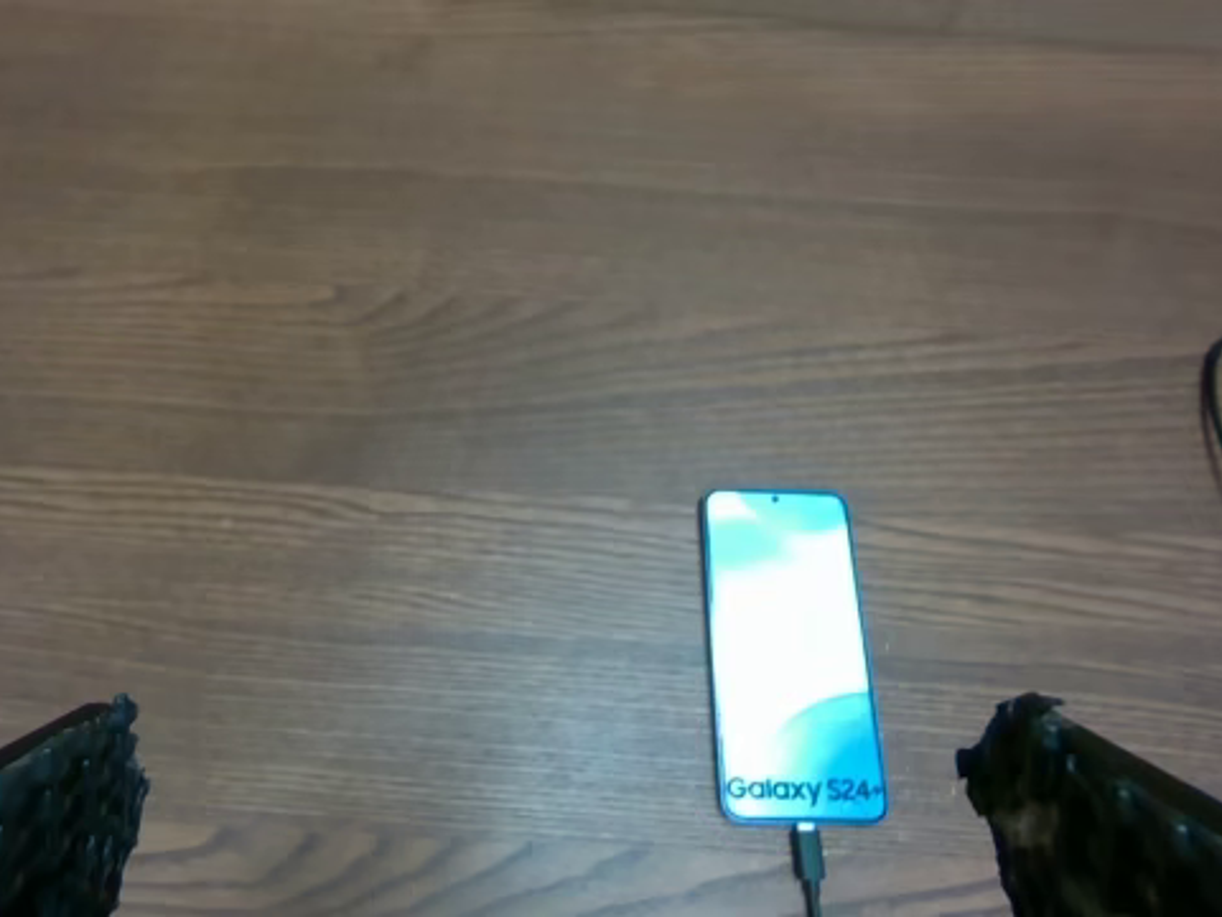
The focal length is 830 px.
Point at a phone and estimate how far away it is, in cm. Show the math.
Location: (793, 648)
Opposite edges: (783, 493), (804, 821)
Size in the image = √((804 − 783)² + (821 − 493)²) = 329 px
Actual size ≈ 15.5 cm
Distance from the camera = focal length × actual size ÷ size in the image = 830 × 15.5 ÷ 329 = 39.1 cm
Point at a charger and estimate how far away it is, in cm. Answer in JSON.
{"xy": [808, 862], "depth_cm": 36.1}
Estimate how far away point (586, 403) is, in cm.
45.0
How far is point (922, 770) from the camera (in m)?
0.383
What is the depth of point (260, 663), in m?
0.386
